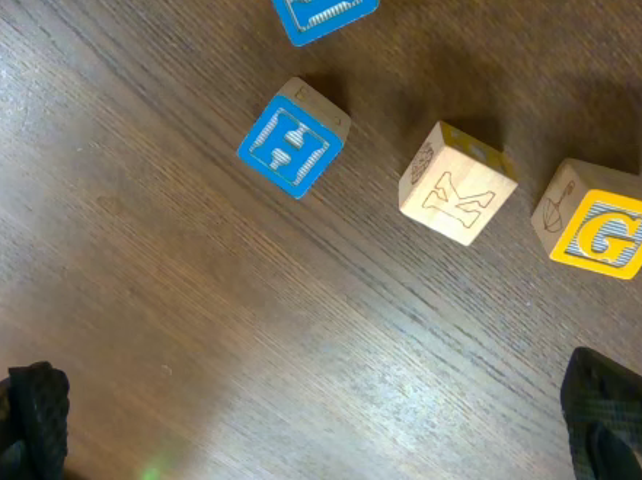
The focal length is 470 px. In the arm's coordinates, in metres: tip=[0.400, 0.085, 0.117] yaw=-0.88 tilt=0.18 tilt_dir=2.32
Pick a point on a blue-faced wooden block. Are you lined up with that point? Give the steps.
Blue-faced wooden block: at (294, 140)
Where the gripper would land: (351, 170)
Error right in the image ≈ -0.018 m
Error up in the image ≈ 0.022 m
Image right, in the arm's axes = (cos(yaw), sin(yaw)) = (cos(-0.88), sin(-0.88)) = (0.637, -0.771)
Image up, in the arm's axes = (-sin(yaw), cos(yaw)) = (0.771, 0.637)
Move = error right × image right + error up × image up = -0.018 × (0.637, -0.771) + 0.022 × (0.771, 0.637) = (0.005, 0.028) m
New position = tip + move = (0.400, 0.085) + (0.005, 0.028) = (0.405, 0.113) m
Distance to move = √(0.005² + 0.028²) = 0.028 m
Lined up (within 0.02 m)? 0.028 ≥ 0.02, so no
